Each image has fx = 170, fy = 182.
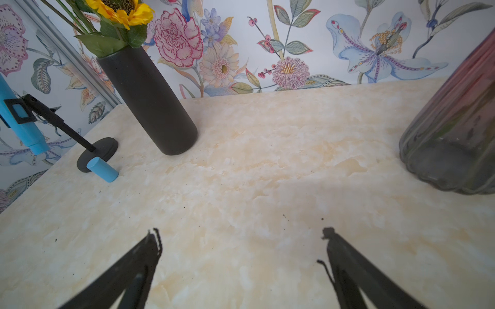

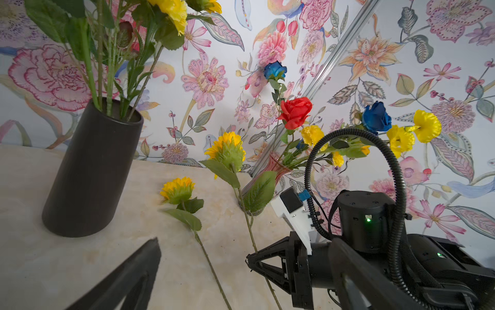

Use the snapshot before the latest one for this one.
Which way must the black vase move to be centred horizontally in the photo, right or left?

Right.

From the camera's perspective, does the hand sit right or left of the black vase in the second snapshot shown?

Right.

